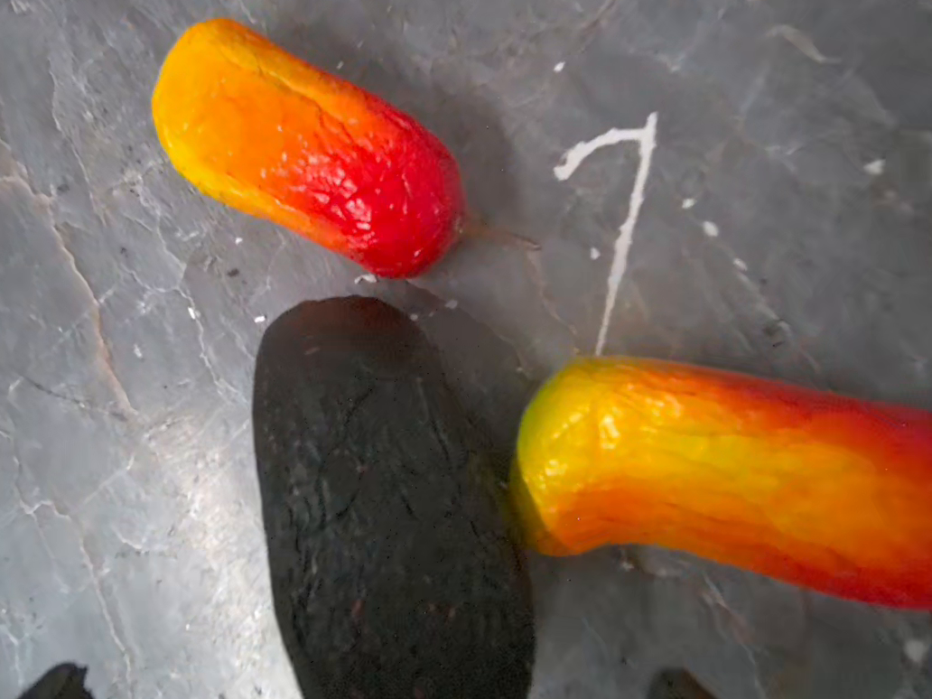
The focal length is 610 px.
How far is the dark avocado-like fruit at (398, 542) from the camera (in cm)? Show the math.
Actual span: about 4.5 cm
Opposite edges: (271, 575), (509, 514)
Span in pixels = sqrt((509 - 271)^2 + (575 - 514)^2) = 246 px
Depth = focal length * actual span / span in pixels = 610 * 4.5 / 246 = 11.2 cm
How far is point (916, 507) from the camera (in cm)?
9.6
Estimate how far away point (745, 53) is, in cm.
13.8
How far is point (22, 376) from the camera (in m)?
0.177
